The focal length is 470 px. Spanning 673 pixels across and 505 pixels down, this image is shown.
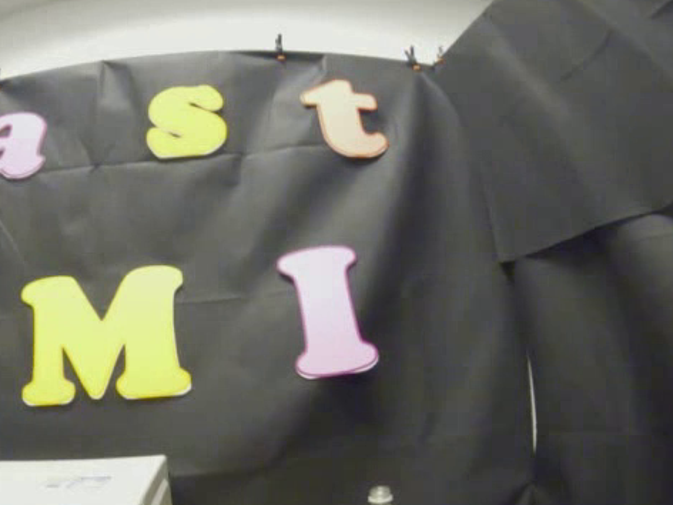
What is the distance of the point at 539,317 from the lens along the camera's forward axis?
870mm

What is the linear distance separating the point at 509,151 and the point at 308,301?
595 mm

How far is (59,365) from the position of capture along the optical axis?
0.72 meters

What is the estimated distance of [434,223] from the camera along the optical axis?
1.01m

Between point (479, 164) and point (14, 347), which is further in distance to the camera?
point (479, 164)

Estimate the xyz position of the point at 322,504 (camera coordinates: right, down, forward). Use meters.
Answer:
(-0.004, 0.525, 0.734)

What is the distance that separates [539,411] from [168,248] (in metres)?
0.86

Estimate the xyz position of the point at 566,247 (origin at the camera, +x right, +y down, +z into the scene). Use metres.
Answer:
(0.452, -0.040, 0.815)

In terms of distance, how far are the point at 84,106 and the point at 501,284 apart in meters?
1.07

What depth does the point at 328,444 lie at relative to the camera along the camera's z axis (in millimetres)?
784

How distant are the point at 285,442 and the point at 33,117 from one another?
104.9 cm

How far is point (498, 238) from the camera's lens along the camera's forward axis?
98.8cm

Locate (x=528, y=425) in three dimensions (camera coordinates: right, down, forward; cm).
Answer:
(44.0, 38.4, 87.0)

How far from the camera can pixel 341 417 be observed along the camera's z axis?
0.81 m

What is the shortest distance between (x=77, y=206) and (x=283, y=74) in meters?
0.65

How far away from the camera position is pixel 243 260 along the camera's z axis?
2.934ft

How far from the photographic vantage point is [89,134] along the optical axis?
0.93 metres

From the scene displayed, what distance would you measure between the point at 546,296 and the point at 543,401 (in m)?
0.24

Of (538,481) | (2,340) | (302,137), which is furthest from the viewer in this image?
(302,137)

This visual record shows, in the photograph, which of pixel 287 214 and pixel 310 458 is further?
pixel 287 214

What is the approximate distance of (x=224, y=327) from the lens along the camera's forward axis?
0.83 meters

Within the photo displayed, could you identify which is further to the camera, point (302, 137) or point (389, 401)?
point (302, 137)

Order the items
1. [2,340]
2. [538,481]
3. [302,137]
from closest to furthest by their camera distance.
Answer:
[2,340] → [538,481] → [302,137]
